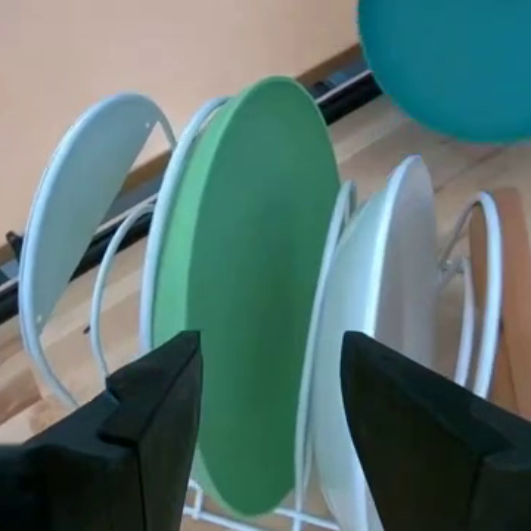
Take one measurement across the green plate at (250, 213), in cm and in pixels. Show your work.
Actual size ≈ 20.1 cm
Edge pixels: (207, 491), (271, 78)
Size in the image = sqrt((271 - 207)^2 + (491 - 78)^2) = 418 px
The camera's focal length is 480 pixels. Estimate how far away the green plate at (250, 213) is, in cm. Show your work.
Depth = focal length * actual size / size in the image = 480 * 20.1 / 418 = 23.1 cm
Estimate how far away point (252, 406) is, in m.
0.246
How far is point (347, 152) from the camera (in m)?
0.511
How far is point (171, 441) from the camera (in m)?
0.076
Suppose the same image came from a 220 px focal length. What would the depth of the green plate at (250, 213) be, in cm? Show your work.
Depth = focal length * actual size / size in the image = 220 * 20.1 / 418 = 10.6 cm
